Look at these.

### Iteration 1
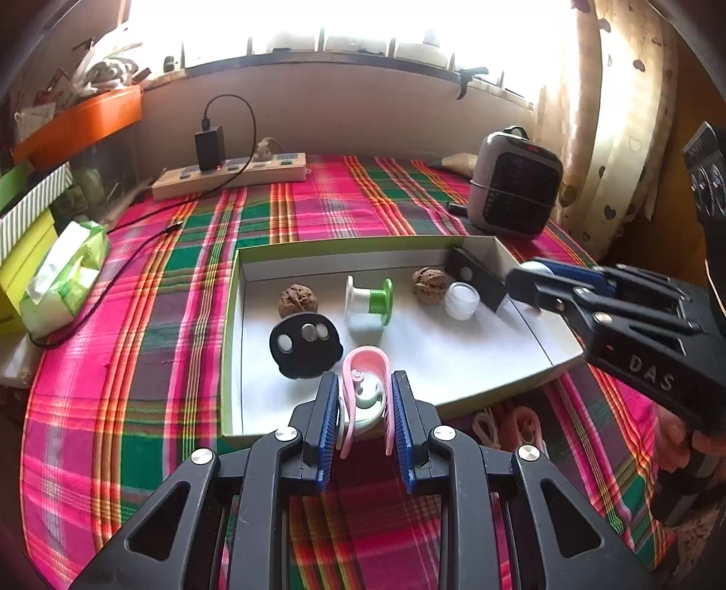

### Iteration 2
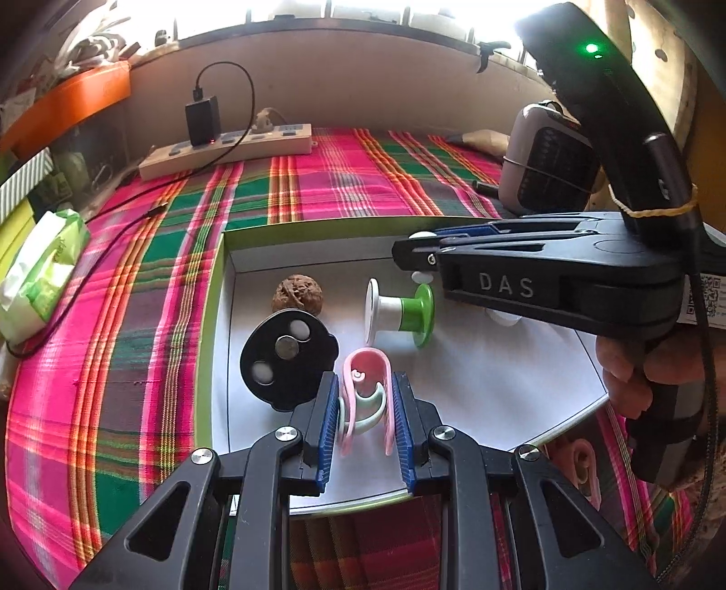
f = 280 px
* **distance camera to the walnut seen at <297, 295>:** 13.6 centimeters
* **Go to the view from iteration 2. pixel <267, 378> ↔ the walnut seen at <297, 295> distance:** 4.5 centimeters
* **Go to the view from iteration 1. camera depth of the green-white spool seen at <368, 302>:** 18.8 centimeters
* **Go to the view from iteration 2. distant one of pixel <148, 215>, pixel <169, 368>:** pixel <148, 215>
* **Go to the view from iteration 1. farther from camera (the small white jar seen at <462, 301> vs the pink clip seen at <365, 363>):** the small white jar
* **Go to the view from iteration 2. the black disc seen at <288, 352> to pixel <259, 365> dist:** 1.4 centimeters
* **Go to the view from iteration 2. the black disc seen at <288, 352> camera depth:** 11.3 centimeters
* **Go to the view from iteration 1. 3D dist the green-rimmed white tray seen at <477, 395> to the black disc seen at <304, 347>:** 10.0 centimeters
